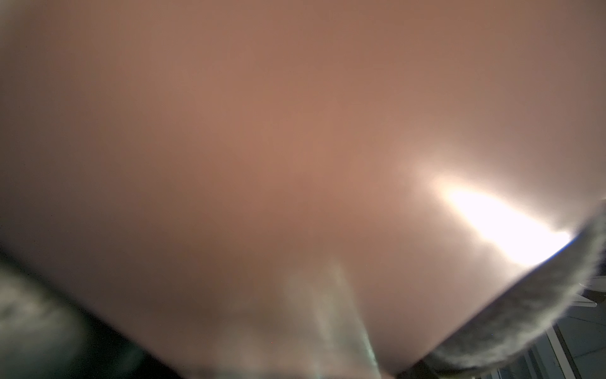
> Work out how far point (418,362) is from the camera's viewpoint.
The depth is 7.1 cm.
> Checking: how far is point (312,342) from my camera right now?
It's roughly 6.3 cm from the lens.
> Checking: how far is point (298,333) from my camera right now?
The camera is 6.1 cm from point (298,333).
